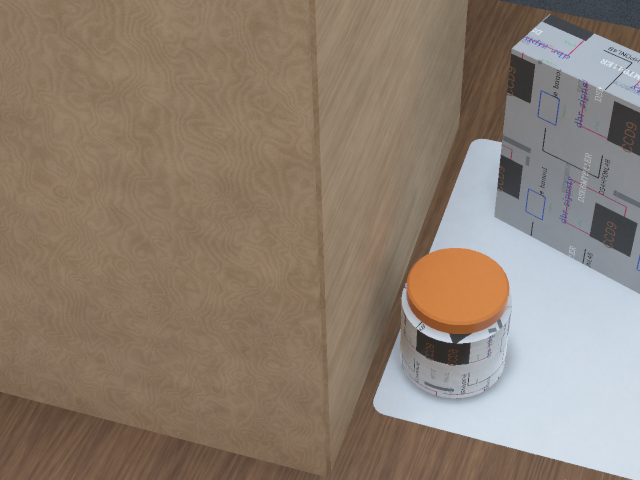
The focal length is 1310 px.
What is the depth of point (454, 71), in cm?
120.9
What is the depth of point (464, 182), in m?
1.255
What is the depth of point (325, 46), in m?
0.744
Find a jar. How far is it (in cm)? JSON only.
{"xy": [455, 322], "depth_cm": 101.3}
